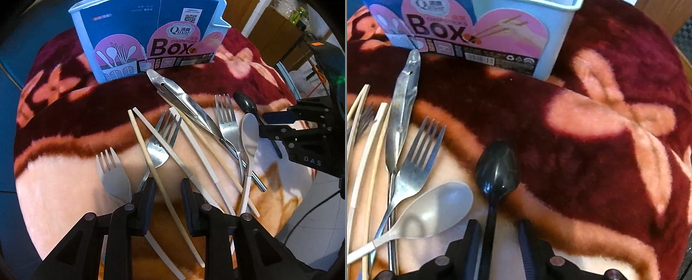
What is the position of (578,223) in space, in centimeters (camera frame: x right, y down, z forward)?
(4.2, 5.5, 11.9)

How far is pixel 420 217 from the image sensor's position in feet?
0.340

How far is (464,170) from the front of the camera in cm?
12.3

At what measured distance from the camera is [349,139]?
117 millimetres

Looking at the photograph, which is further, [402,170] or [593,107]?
[593,107]

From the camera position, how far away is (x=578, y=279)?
0.058 meters

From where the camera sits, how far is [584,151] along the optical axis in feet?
0.449

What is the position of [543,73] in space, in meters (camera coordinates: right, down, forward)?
(0.022, -0.059, 0.162)

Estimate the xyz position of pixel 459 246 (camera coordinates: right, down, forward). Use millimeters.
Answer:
(-29, 51, 79)

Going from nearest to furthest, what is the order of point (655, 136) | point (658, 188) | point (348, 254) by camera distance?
point (348, 254), point (658, 188), point (655, 136)

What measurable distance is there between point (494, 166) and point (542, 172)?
0.034m

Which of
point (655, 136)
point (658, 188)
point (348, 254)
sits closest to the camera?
point (348, 254)

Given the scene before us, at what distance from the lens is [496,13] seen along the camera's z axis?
103 millimetres

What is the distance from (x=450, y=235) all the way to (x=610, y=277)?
0.098 m

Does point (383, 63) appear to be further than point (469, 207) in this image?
Yes

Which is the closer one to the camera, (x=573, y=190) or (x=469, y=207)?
(x=469, y=207)

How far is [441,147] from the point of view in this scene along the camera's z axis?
0.126 meters

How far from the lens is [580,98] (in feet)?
0.501

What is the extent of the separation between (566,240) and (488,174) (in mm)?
69

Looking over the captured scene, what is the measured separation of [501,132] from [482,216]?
5.9 centimetres

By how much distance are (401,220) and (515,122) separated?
4.10 inches

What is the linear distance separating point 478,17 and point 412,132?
0.096 meters

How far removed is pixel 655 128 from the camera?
0.576ft
